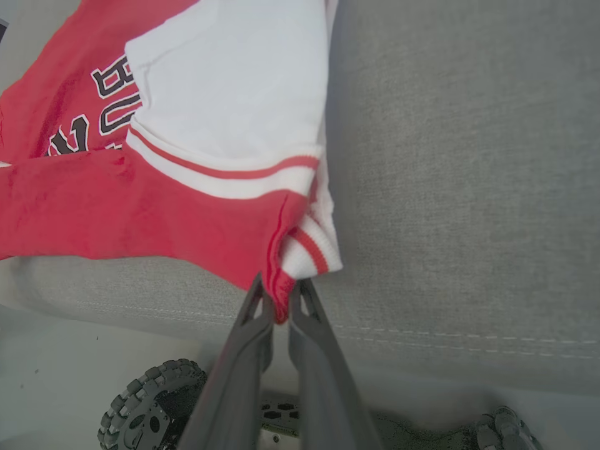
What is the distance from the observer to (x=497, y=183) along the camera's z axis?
10.0 cm

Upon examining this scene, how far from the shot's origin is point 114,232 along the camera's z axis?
0.193 m

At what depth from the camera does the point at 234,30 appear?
141 mm

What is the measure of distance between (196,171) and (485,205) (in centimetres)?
11.7

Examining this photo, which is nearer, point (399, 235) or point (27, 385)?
point (399, 235)

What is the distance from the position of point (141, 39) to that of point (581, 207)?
0.218 m

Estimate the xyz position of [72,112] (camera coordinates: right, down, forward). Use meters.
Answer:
(-0.176, -0.087, 0.224)

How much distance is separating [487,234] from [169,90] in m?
0.161

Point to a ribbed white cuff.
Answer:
[308,250]

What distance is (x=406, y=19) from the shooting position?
11.3 cm

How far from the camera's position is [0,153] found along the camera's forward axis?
280mm

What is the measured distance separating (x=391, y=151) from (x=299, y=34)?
0.201 ft

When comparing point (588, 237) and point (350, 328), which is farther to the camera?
point (350, 328)

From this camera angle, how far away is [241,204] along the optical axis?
12.5cm

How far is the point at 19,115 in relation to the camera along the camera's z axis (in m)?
0.263

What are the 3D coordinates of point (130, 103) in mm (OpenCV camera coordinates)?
(-105, -76, 183)

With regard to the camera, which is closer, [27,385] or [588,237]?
[588,237]

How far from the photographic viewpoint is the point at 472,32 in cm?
10.4
